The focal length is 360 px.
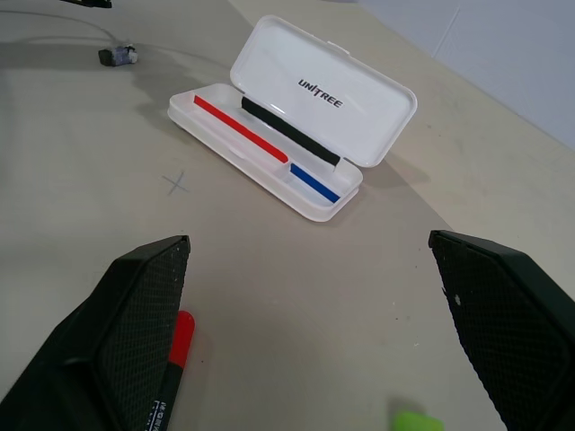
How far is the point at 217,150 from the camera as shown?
334mm

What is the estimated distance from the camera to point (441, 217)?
36.0cm

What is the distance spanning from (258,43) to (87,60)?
0.186 m

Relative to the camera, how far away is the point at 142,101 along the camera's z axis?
0.359 metres

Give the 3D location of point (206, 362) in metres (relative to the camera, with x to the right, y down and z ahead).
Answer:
(-0.044, 0.085, 0.204)

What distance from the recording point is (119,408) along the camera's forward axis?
0.198 ft

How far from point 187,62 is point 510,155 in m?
0.462

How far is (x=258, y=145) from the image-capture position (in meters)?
0.345

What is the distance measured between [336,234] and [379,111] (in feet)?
0.412

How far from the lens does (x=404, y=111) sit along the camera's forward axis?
32.6 centimetres

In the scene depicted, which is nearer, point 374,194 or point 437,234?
point 437,234

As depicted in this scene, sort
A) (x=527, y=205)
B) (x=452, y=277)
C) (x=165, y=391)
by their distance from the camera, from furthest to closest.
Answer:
(x=527, y=205) → (x=165, y=391) → (x=452, y=277)

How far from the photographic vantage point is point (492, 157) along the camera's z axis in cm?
48.9

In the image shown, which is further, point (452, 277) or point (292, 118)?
point (292, 118)

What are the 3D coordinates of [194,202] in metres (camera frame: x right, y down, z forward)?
(-0.073, -0.011, 0.295)

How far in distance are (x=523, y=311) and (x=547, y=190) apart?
495 millimetres

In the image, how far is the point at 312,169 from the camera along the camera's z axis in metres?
0.349

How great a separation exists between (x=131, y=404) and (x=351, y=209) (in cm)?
29.2

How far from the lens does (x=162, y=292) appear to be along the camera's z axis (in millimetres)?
81

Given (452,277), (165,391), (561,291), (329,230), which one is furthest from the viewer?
(329,230)

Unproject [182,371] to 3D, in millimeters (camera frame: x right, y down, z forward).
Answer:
(-55, 86, 194)

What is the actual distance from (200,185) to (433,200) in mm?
243

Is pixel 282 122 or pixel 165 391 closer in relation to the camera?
pixel 165 391
